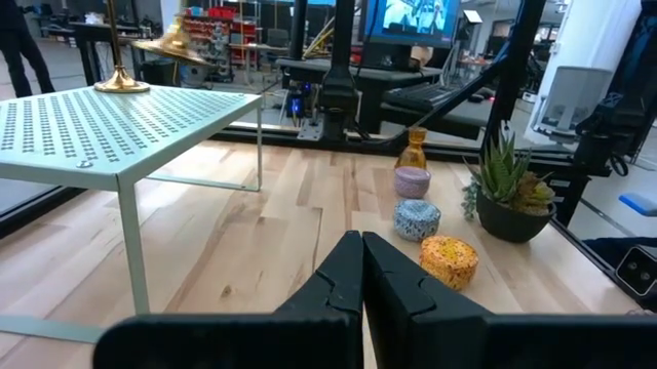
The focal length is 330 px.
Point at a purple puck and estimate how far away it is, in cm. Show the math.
Position in the image: (412, 177)
Edges: (395, 181), (429, 184)
Size in pixels = sqrt((429 - 395)^2 + (184 - 181)^2) = 34 px
Actual size ≈ 5.8 cm
Depth = focal length * actual size / size in pixels = 330 * 5.8 / 34 = 56.3 cm
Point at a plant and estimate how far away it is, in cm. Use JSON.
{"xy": [511, 186], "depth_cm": 43.9}
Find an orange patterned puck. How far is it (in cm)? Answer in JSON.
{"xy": [448, 256], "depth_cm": 36.2}
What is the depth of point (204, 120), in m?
0.34
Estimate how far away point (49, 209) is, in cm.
46.0
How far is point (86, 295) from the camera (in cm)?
33.3
